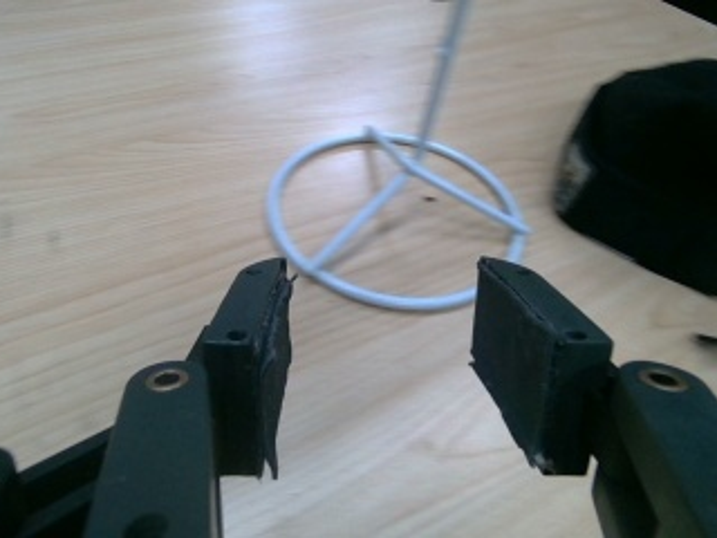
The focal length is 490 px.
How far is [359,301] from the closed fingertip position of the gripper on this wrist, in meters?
0.11

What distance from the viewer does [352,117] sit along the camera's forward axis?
0.33 metres

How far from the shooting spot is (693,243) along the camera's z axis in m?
0.25

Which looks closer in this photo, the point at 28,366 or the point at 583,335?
the point at 583,335

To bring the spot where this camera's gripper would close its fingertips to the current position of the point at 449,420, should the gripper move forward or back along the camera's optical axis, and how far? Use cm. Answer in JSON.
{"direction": "forward", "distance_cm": 7.9}

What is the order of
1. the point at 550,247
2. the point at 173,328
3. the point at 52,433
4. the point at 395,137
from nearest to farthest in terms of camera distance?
1. the point at 52,433
2. the point at 173,328
3. the point at 550,247
4. the point at 395,137

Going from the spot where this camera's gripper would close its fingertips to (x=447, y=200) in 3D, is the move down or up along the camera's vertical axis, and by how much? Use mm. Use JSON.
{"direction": "up", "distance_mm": 46}

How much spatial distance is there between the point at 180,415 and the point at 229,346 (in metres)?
0.01

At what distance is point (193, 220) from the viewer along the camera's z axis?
0.808 ft

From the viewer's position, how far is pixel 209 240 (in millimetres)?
239

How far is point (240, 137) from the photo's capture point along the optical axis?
0.30 metres

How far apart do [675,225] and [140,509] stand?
27.4 centimetres

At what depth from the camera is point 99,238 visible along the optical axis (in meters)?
0.23

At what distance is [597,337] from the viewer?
0.07 m

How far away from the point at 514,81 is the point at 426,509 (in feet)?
1.08

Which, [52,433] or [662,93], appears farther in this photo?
[662,93]

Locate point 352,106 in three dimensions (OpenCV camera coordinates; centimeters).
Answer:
(-0.4, -11.2, 33.4)

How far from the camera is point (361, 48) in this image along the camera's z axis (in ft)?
1.29

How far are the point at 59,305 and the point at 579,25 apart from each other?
0.50 meters

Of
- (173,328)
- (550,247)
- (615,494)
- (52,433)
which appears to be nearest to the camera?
(615,494)

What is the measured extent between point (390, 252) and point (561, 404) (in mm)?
177

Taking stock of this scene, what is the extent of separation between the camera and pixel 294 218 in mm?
256

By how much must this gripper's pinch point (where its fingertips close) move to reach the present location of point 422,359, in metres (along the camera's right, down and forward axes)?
(0.024, 0.031, 0.096)

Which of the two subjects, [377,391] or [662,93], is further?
[662,93]

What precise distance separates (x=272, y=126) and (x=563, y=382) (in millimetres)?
271

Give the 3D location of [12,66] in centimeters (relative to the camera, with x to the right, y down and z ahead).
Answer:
(-24.1, -14.1, 32.2)

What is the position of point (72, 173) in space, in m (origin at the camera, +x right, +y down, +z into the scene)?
(-0.158, -0.053, 0.258)
